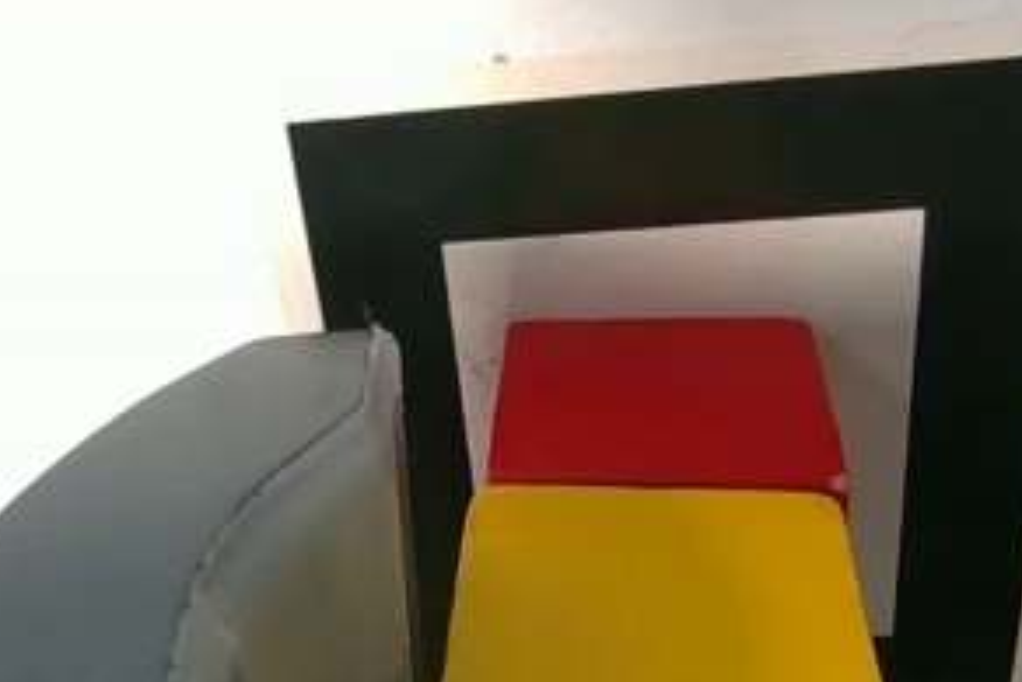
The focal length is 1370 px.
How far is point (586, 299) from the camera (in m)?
0.184
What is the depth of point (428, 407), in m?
0.197
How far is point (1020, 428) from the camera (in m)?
0.185
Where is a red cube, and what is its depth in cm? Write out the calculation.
Position in the image: (666, 400)
Opposite edges: (502, 390), (830, 413)
Size in pixels = sqrt((830 - 502)^2 + (413 - 390)^2) = 329 px
Actual size: about 3.9 cm
Distance from the camera = focal length * actual size / size in pixels = 1370 * 3.9 / 329 = 16.2 cm
